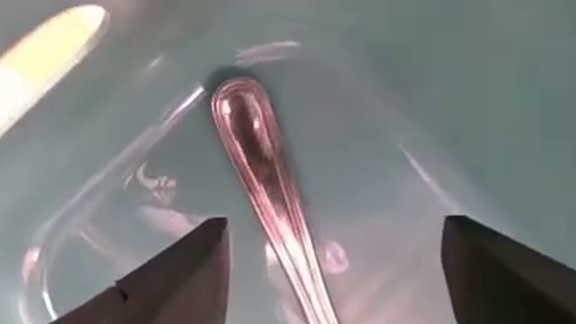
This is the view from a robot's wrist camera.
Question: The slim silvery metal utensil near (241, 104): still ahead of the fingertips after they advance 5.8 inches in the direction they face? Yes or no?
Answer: No

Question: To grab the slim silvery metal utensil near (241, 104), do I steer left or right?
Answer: Left

